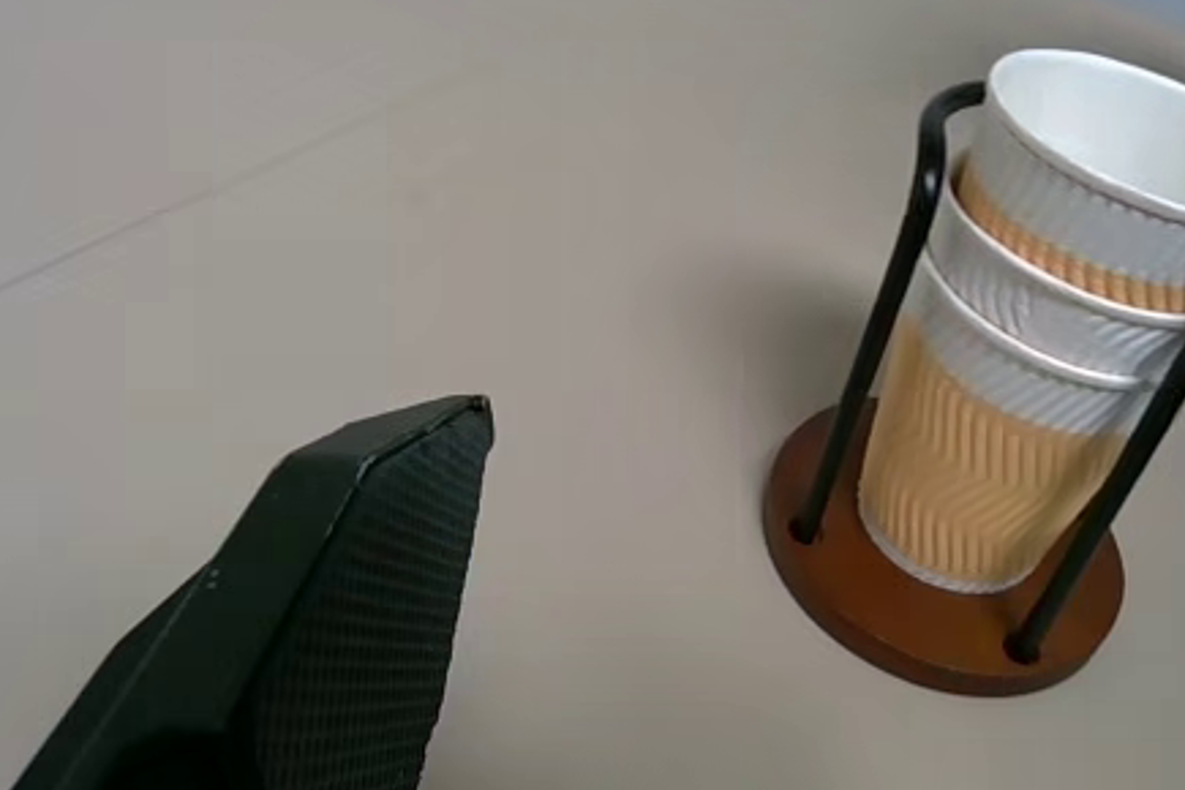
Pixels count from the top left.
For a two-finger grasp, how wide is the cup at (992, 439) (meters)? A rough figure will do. About 0.06 m across.
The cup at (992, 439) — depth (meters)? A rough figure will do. 0.25 m or so.
